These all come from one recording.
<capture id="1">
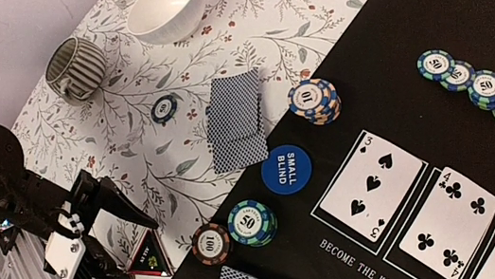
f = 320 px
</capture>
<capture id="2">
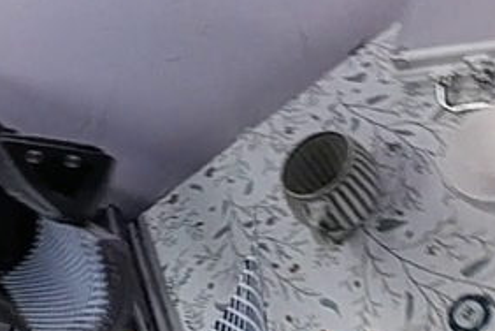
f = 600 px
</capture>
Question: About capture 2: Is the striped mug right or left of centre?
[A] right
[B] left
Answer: A

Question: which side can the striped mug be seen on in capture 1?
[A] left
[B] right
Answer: A

